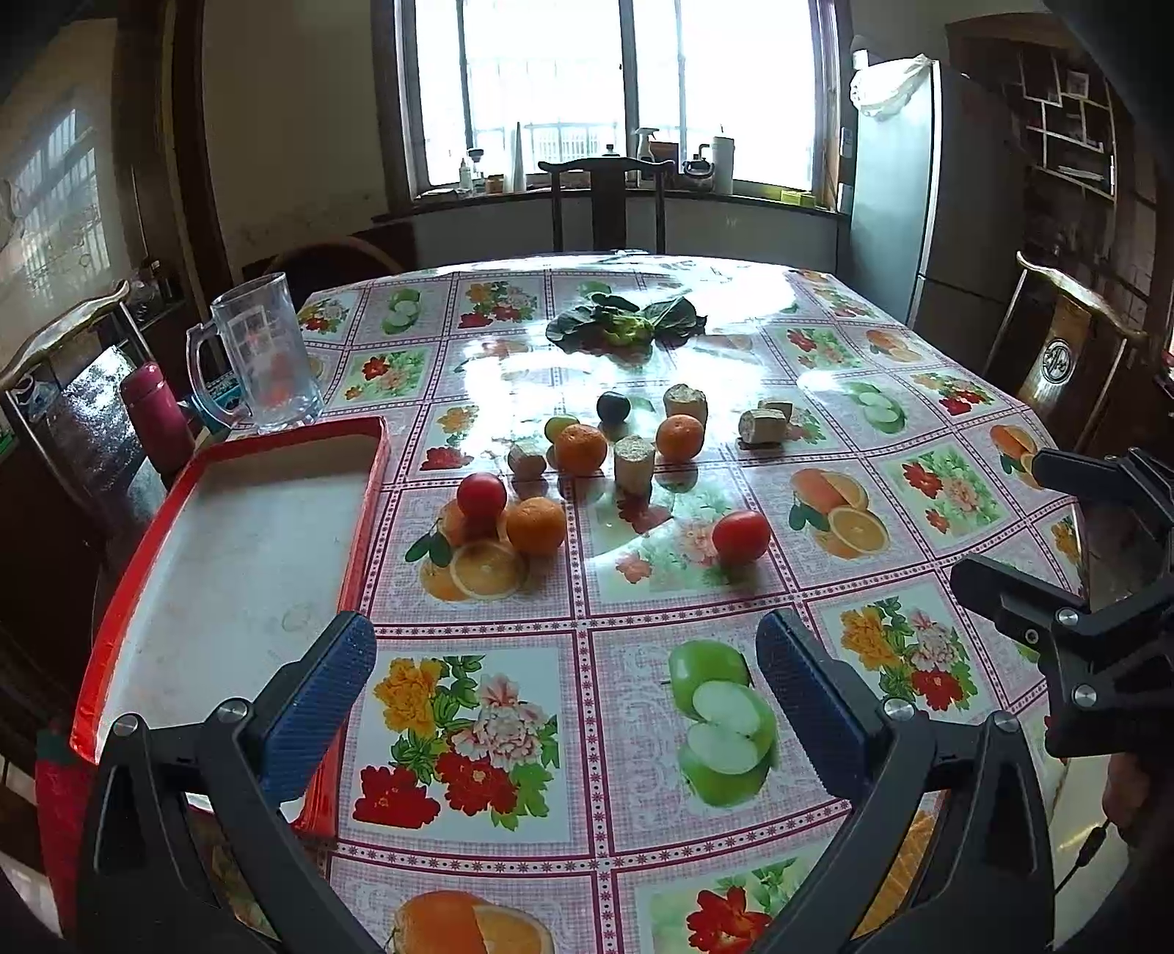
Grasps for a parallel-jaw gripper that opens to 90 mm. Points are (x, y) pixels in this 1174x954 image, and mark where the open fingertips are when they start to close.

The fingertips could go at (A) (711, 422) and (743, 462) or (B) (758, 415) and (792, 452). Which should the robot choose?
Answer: B

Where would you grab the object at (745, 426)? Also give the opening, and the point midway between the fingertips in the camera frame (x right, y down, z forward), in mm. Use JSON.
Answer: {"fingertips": [[715, 428], [805, 440]], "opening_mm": 78, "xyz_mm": [158, -38, 339]}

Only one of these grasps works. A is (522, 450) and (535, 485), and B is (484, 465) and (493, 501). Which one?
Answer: A

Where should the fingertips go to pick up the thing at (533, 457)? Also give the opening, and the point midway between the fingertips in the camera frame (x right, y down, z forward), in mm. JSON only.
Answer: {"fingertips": [[500, 459], [539, 487]], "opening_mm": 43, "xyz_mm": [-32, -6, 314]}

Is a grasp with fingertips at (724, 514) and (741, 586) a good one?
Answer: Yes

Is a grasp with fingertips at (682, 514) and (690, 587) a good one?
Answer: No

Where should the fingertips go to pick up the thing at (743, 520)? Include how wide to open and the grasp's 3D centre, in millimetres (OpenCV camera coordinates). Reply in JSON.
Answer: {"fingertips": [[683, 555], [787, 539]], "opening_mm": 70, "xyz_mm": [103, 39, 252]}

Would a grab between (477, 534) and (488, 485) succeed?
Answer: Yes

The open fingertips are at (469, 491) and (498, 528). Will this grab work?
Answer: Yes

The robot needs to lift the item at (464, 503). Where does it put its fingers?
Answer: [[438, 514], [531, 504]]

